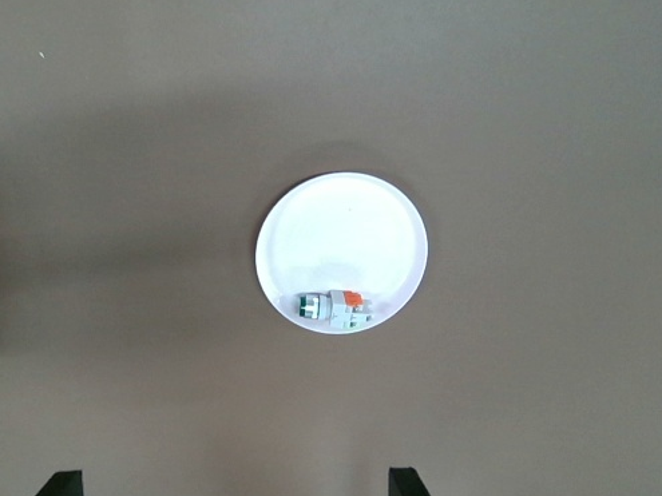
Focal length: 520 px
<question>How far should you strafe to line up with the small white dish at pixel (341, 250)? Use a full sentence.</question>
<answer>The left/right displacement of the small white dish at pixel (341, 250) relative to the tool tip is 3.7 inches to the right.</answer>
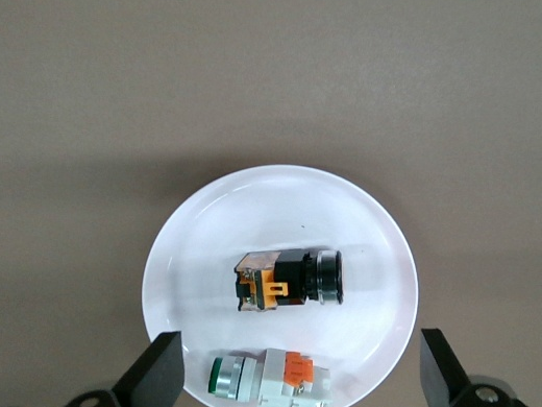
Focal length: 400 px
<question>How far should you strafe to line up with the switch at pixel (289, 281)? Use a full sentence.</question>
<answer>The left/right displacement of the switch at pixel (289, 281) relative to the tool tip is 0.5 inches to the left.</answer>
